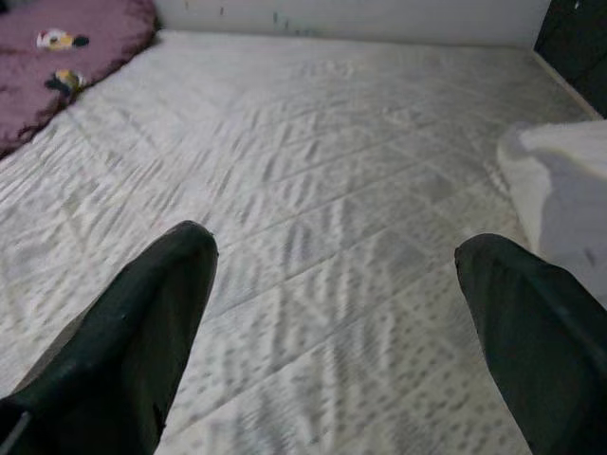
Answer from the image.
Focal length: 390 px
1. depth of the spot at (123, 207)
620 mm
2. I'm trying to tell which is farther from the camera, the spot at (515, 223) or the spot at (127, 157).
The spot at (127, 157)
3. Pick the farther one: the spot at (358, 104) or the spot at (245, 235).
The spot at (358, 104)
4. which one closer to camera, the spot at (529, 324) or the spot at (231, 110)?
The spot at (529, 324)
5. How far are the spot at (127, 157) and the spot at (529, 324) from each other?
770 mm
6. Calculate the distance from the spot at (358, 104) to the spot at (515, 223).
460 mm
